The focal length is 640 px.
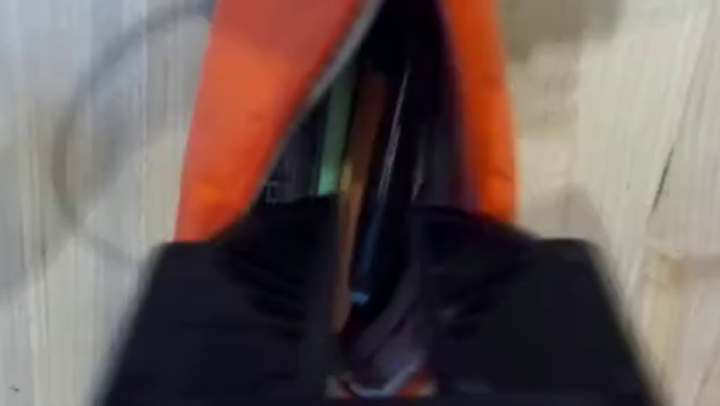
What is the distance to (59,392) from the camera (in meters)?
0.321

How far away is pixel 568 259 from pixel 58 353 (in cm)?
26.1

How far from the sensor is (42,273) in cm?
29.7

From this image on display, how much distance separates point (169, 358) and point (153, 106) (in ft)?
0.555

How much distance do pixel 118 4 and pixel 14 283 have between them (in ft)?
0.462

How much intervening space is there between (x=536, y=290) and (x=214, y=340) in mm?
68

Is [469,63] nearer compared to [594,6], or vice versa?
[469,63]

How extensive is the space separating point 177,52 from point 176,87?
1.5 centimetres

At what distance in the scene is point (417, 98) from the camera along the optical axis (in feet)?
0.726

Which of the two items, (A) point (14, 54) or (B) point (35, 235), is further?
(B) point (35, 235)

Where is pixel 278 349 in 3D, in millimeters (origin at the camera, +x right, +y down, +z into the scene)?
(-16, 28, 124)

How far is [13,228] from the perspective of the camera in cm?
28.9

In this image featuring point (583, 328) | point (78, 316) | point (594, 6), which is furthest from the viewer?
point (78, 316)

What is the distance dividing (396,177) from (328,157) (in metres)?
0.025

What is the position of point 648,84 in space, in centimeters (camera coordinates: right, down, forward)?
(12.2, -5.0, 26.5)

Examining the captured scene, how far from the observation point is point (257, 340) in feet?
0.416

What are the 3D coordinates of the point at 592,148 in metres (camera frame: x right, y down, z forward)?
(0.102, -0.024, 0.275)

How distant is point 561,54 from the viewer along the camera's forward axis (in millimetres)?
260

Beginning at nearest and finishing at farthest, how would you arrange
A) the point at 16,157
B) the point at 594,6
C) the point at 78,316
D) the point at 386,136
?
1. the point at 386,136
2. the point at 594,6
3. the point at 16,157
4. the point at 78,316

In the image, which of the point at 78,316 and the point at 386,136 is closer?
the point at 386,136

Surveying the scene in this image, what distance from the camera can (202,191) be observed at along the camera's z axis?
0.664 feet

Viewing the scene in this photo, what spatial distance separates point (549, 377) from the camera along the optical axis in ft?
0.379

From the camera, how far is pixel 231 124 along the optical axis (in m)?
0.200
